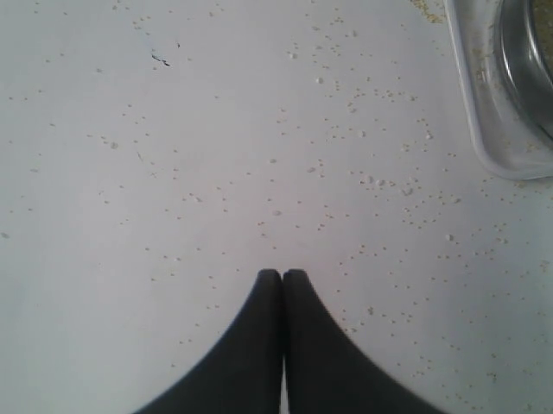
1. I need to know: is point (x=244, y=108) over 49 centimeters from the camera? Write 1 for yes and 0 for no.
0
